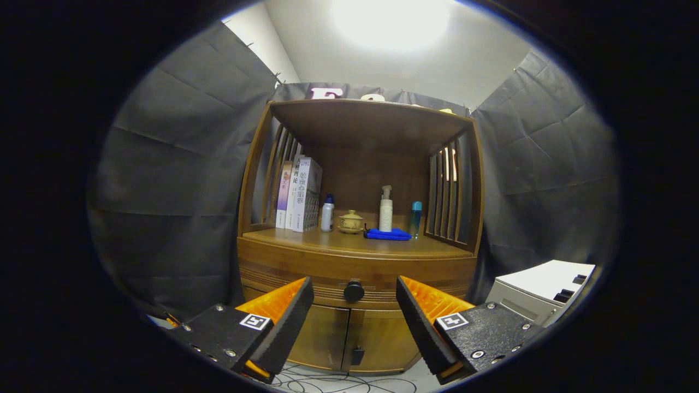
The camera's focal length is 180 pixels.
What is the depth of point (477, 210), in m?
0.345
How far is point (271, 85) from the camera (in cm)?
115.6
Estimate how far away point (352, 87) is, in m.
1.368
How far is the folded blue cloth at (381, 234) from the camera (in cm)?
55.9
